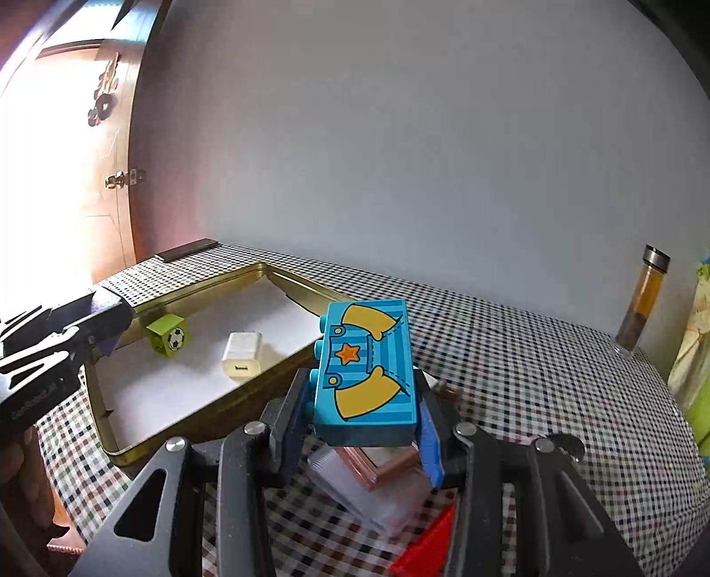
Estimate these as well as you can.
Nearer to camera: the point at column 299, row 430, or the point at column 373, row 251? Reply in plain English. It's the point at column 299, row 430.
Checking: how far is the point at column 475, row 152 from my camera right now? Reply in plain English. Approximately 379 mm.
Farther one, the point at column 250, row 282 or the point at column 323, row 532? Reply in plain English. The point at column 250, row 282 is further.
